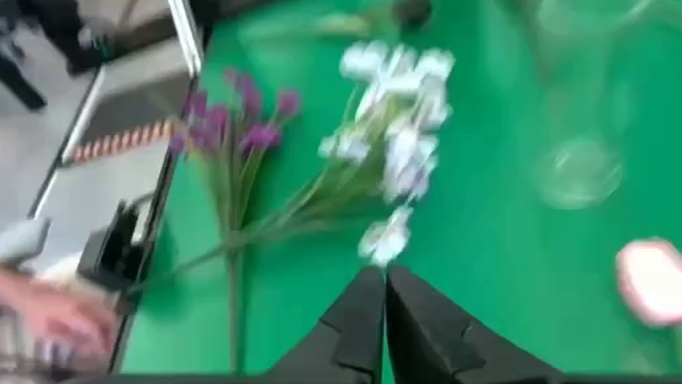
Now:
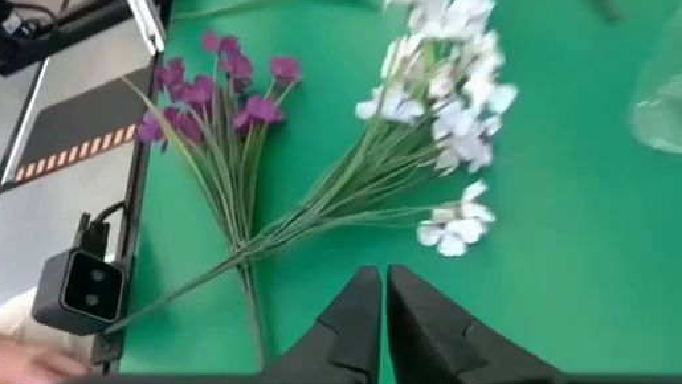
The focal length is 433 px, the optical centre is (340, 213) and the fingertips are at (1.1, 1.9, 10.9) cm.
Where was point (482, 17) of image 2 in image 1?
[440, 76]
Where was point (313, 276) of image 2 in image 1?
[281, 266]
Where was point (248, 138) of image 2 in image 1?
[249, 156]
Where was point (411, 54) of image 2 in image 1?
[377, 103]
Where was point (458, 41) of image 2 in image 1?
[418, 94]
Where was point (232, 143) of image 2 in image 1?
[237, 159]
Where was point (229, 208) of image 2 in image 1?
[227, 209]
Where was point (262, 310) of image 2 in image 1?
[241, 288]
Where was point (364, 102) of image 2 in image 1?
[329, 139]
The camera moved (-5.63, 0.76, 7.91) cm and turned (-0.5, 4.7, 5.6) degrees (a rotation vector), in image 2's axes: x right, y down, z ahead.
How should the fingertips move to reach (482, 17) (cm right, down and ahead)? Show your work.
Match in image 1: (440, 76)
Lens distortion: small
With the camera's turn undone = (440, 76) rotated by (0.5, -4.7, -5.6) degrees = (390, 67)
Parallax in x = 390 − 482 = -92 px
Pixels from centre = 390 − 340 = 50 px
Depth = (focal length × move right − pixels from centre × move ahead) ÷ parallax = (433 × (-5.63) − 50 × 7.91) ÷ (-92) = (-2437.79 − 395.5) ÷ (-92) = -2833.29 ÷ (-92) = 30.8 cm
Right of the camera = (x − centre x) × depth ÷ focal length = (482 − 340) × 30.8 ÷ 433 = 10.1 cm
Down from the camera = (y − centre y) × depth ÷ focal length = (17 − 213) × 30.8 ÷ 433 = -13.9 cm
From the fingertips = (right, down, depth) − fingertips = (10.1, -13.9, 30.8) − (1.1, 1.9, 10.9) = (9.0, -15.8, 19.9) cm
Would closing now pinch that exact spot? no
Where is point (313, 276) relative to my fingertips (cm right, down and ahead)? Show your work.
Match in image 1: (281, 266)
Lens distortion: small
With the camera's turn undone = (281, 266) rotated by (0.5, -4.7, -5.6) degrees = (250, 270)
Parallax in x = 250 − 313 = -63 px
Pixels from centre = 250 − 340 = -90 px
Depth = (focal length × move right − pixels from centre × move ahead) ÷ parallax = (433 × (-5.63) − (-90) × 7.91) ÷ (-63) = (-2437.79 − (-711.9)) ÷ (-63) = -1725.89 ÷ (-63) = 27.4 cm
Right of the camera = (x − centre x) × depth ÷ focal length = (313 − 340) × 27.4 ÷ 433 = -1.7 cm
Down from the camera = (y − centre y) × depth ÷ focal length = (276 − 213) × 27.4 ÷ 433 = 4.0 cm
From the fingertips = (right, down, depth) − fingertips = (-1.7, 4.0, 27.4) − (1.1, 1.9, 10.9) = (-2.8, 2.1, 16.5) cm
Would closing now pinch that exact spot? no
